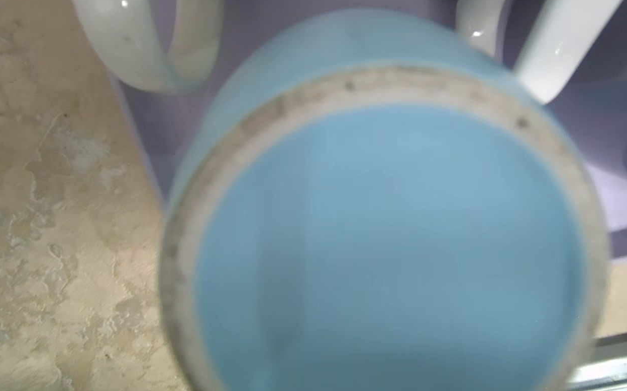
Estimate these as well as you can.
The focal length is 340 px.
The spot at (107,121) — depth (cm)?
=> 14.9 cm
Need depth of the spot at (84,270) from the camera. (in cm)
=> 17.4 cm
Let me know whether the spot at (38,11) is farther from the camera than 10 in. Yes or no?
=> no
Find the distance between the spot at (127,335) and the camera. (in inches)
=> 7.3 in
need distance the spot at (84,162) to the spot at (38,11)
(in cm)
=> 5.6 cm
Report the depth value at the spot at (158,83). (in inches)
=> 3.5 in
